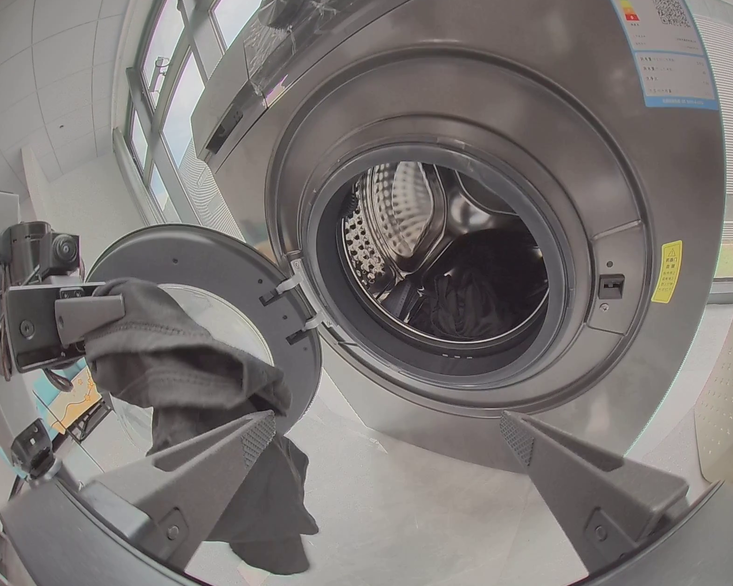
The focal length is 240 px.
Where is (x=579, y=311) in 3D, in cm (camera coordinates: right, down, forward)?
(18.9, 1.7, 16.9)

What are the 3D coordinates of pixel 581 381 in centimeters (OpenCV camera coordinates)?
(23.3, 9.8, 19.8)

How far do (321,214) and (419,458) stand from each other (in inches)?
22.72

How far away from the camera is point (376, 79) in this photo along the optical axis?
0.154 meters

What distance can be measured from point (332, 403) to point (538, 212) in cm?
81.1

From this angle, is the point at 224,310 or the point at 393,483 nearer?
the point at 224,310

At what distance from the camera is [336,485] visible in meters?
0.525

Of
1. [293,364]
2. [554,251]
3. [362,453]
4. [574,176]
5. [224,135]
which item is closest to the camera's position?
[574,176]

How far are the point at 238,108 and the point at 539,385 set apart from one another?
49.1 centimetres

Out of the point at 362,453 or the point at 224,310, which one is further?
the point at 362,453

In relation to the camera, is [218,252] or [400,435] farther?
[400,435]

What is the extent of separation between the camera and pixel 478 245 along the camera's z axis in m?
0.457

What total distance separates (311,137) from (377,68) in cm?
9.8

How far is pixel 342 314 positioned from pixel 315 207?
16.9 cm

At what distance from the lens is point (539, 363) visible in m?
0.222

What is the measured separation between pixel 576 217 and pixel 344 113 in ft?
0.693

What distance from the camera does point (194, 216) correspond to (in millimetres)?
2074

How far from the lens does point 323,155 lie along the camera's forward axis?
0.227m

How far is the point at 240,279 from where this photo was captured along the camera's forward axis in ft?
1.073

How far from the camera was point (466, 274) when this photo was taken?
1.430 feet

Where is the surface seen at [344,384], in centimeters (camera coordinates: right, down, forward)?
(-4.9, 20.0, 51.2)

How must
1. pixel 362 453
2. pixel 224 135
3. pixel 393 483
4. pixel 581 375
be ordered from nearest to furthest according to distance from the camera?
pixel 581 375 < pixel 224 135 < pixel 393 483 < pixel 362 453

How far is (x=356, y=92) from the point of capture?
0.553ft
